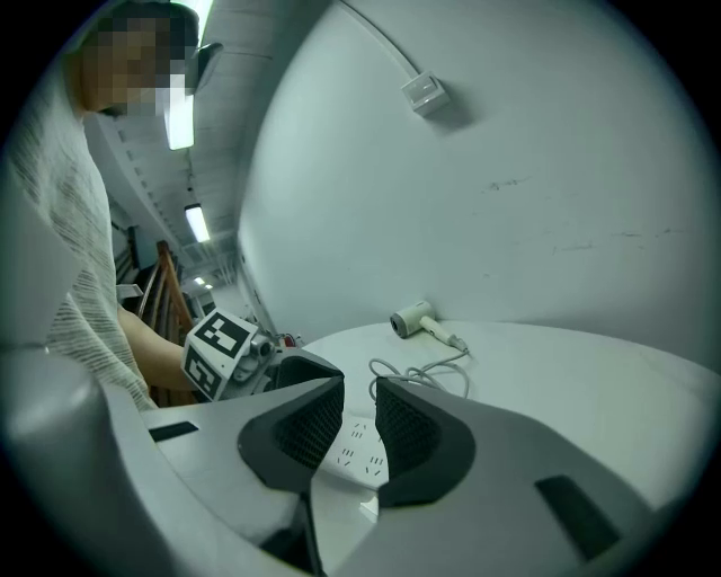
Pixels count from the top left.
Given 200 mm, is the spot at (x=426, y=266) nearer the camera than that?
No
the depth at the spot at (x=406, y=242)?
Approx. 476 mm
Work out how far the spot at (x=276, y=310) is from the camera's viewpoint.
Approx. 2047 mm
Is the separation between the spot at (x=505, y=198) and the camera under 200 mm?
No
